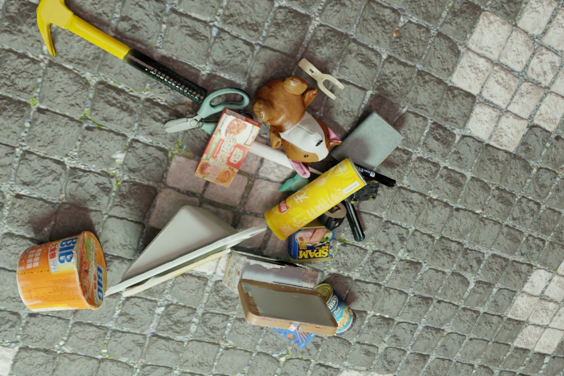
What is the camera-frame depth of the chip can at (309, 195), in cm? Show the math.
Opposite edges: (271, 228), (358, 170)
Actual size parallel to the image plane ≈ 21.5 cm
Apparent size = √((358 - 271)² + (228 - 170)²) = 105 px
Focal length ≈ 500 px
Distance from the camera = focal length · actual size / apparent size = 500 · 21.5 / 105 = 102.4 cm
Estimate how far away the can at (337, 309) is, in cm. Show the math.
Opposite edges: (324, 283), (346, 332)
Actual size parallel to the image plane ≈ 12.9 cm
Apparent size = √((346 - 324)² + (332 - 283)²) = 54 px
Distance from the camera = focal length · actual size / apparent size = 500 · 12.9 / 54 = 119.4 cm
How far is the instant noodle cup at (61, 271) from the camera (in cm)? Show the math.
Opposite edges: (16, 271), (106, 271)
Actual size parallel to the image plane ≈ 16.8 cm
Apparent size = 106 - 16 = 90 px
Distance from the camera = focal length · actual size / apparent size = 500 · 16.8 / 90 = 93.3 cm
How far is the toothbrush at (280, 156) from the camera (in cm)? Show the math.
Opposite edges: (251, 146), (321, 174)
Actual size parallel to the image plane ≈ 15.7 cm
Apparent size = √((321 - 251)² + (174 - 146)²) = 75 px
Distance from the camera = focal length · actual size / apparent size = 500 · 15.7 / 75 = 104.7 cm
